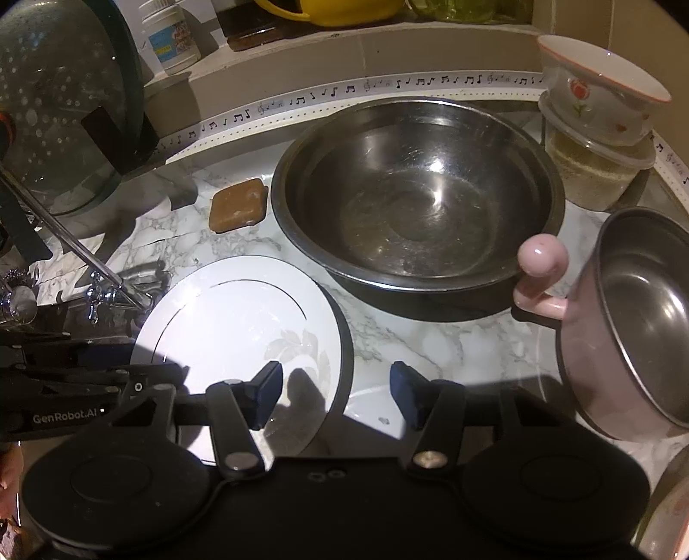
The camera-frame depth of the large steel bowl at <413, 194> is 0.242 metres.
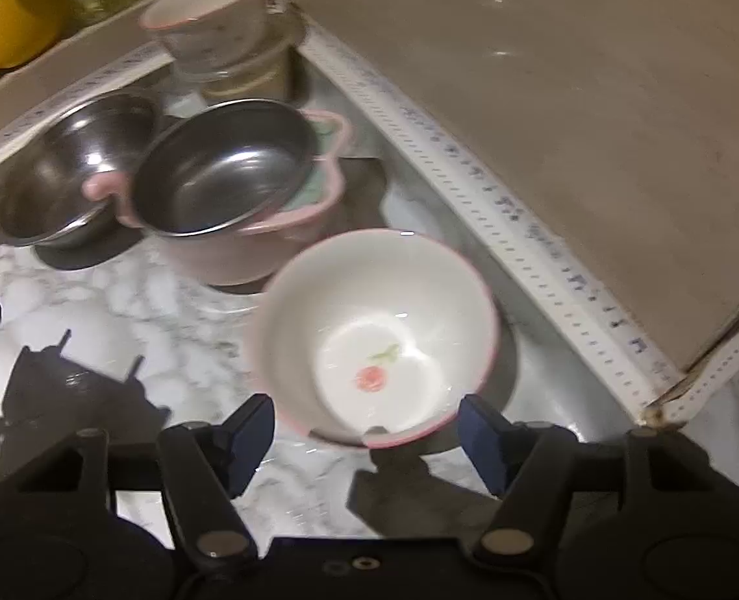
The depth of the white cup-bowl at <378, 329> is 0.282 metres.
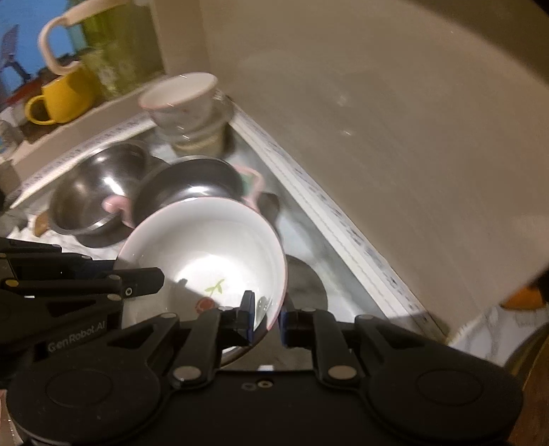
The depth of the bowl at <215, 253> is 0.178 metres.
